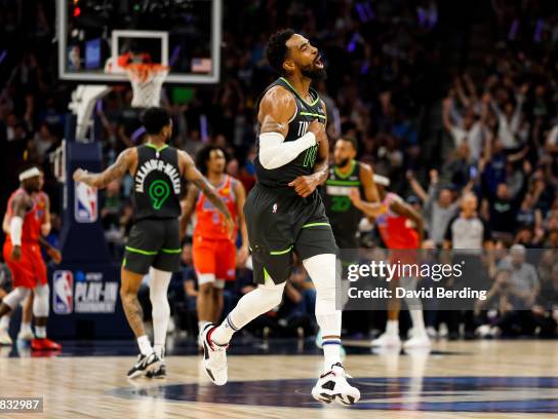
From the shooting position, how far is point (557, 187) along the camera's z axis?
22.2m

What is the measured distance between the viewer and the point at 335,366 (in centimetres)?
827

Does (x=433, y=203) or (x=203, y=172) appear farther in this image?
(x=433, y=203)

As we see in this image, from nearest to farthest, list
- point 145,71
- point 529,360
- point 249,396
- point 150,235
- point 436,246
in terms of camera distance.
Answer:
point 249,396
point 150,235
point 529,360
point 145,71
point 436,246

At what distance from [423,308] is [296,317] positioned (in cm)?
176

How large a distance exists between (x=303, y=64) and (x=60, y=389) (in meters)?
3.30

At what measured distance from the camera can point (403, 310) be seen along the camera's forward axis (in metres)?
17.7

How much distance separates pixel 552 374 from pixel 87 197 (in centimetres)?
690

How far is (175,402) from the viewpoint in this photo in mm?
9148

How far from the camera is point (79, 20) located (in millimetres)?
15844

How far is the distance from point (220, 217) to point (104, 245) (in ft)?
9.47

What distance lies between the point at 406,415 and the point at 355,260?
6175mm

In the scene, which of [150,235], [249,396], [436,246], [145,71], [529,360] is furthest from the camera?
[436,246]

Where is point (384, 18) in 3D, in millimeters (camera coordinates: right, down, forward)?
(2241, -4055, 26813)

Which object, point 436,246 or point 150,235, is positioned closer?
point 150,235

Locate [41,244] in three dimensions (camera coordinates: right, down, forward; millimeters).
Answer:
(-3002, 447, 15906)

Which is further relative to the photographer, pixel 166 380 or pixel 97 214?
pixel 97 214

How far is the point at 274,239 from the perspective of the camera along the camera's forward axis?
339 inches

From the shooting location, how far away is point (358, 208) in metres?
14.3

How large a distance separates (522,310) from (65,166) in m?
7.04

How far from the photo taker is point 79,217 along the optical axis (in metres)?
16.1

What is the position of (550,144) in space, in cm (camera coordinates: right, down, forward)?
(491, -118, 2275)

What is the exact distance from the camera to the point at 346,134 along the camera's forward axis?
74.8ft
